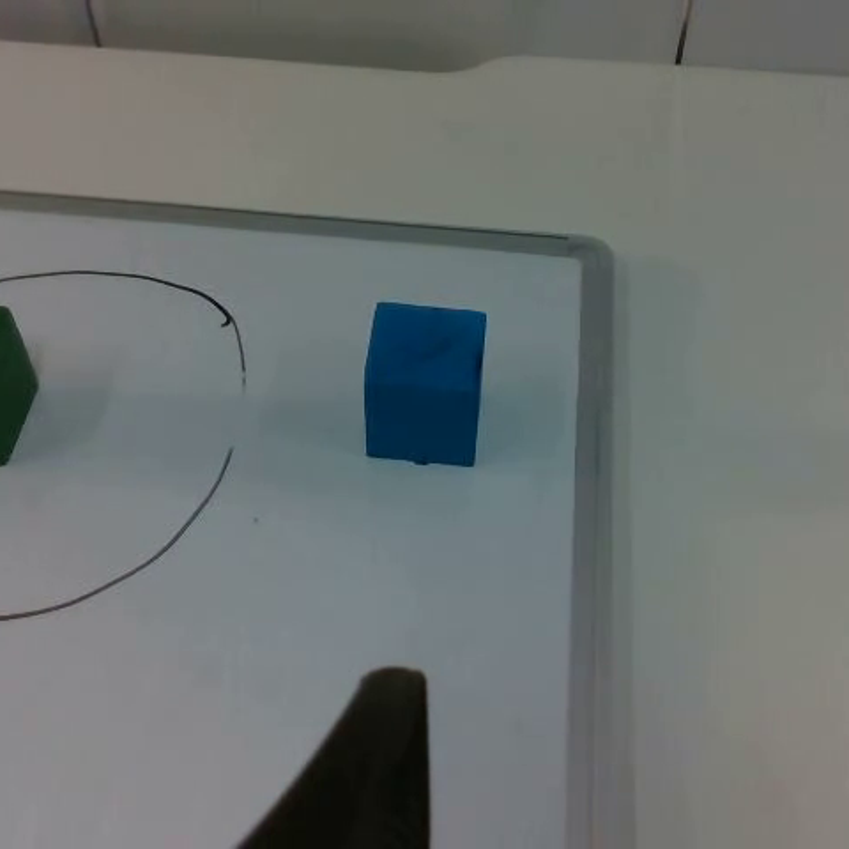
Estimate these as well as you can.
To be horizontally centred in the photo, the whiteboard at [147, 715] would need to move right.
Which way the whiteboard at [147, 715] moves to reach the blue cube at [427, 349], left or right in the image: right.
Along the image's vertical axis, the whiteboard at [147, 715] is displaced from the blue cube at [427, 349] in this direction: down.
